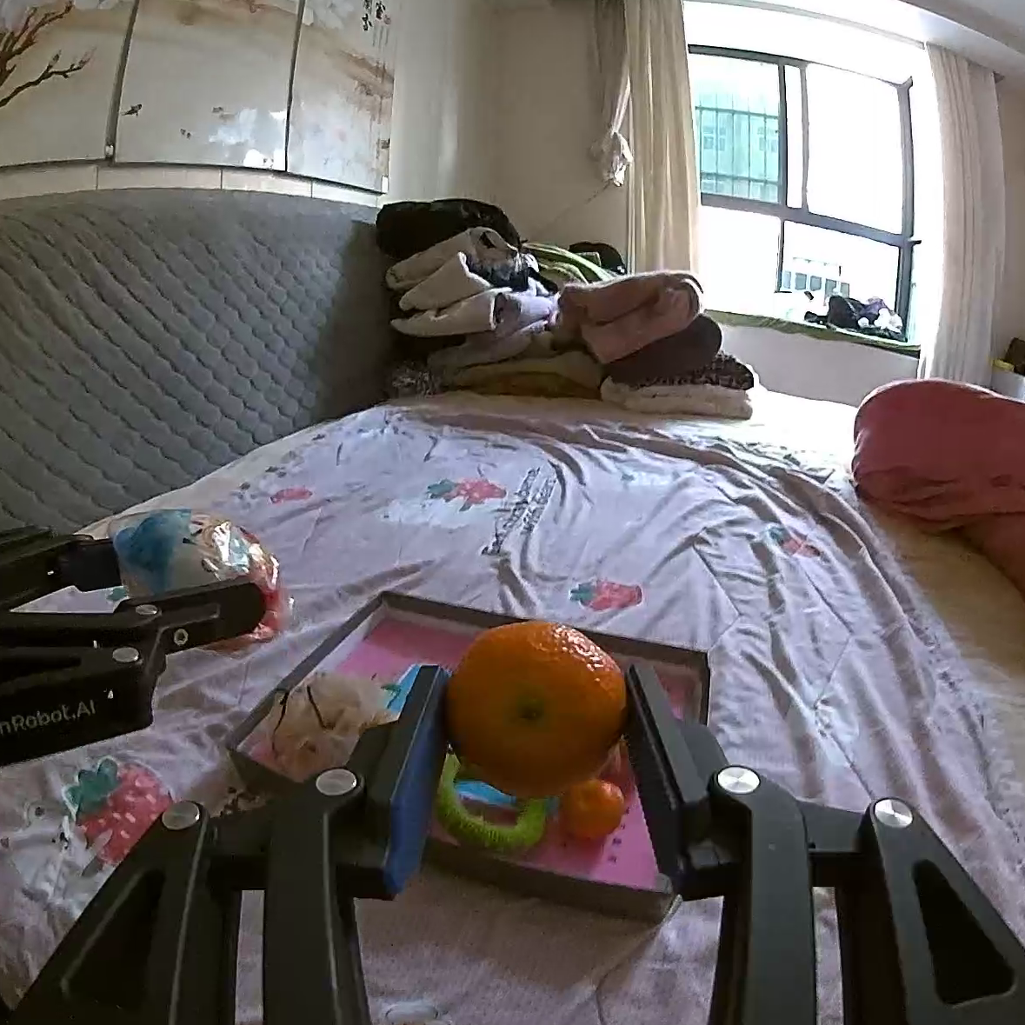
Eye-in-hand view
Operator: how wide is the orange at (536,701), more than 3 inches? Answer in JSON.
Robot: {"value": false}
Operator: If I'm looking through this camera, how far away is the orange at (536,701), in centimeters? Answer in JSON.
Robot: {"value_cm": 10.1}
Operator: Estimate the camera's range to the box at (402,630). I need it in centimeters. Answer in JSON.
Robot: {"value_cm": 47.4}
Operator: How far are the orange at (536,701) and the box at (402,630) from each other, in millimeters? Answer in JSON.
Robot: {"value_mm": 396}
